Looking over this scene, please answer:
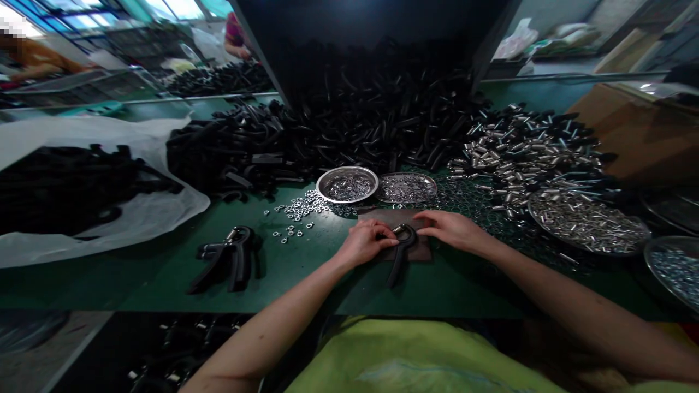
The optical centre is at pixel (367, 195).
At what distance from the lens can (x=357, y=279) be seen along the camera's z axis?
32.3cm

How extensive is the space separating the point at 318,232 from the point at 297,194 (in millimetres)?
175

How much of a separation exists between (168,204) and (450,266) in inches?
30.62

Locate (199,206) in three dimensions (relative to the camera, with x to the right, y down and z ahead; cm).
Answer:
(-47.2, 4.0, 47.9)

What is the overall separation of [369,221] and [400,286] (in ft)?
0.55

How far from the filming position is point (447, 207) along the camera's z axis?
1.385 feet

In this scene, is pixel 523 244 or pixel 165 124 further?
pixel 165 124

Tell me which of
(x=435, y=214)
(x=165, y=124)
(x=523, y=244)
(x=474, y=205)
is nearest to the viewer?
(x=435, y=214)

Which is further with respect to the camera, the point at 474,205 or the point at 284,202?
the point at 284,202

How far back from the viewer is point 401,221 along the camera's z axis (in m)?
0.38

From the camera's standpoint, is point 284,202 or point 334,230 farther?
point 284,202

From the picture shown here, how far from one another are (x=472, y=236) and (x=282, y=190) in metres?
0.50

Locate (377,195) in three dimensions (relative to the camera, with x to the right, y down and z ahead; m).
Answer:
(0.027, -0.002, 0.461)

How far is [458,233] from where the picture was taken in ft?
0.85

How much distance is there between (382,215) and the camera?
40.8cm

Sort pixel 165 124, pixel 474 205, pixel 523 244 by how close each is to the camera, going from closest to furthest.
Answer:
pixel 523 244, pixel 474 205, pixel 165 124

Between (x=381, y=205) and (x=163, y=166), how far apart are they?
0.62m

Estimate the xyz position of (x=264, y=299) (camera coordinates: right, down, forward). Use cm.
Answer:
(-19.3, 25.9, 31.9)

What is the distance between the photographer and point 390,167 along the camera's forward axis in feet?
1.68

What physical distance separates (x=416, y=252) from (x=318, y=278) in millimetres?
196

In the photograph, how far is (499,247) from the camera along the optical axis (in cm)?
23.5

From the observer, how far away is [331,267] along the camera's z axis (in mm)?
255

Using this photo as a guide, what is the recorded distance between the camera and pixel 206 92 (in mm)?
1128
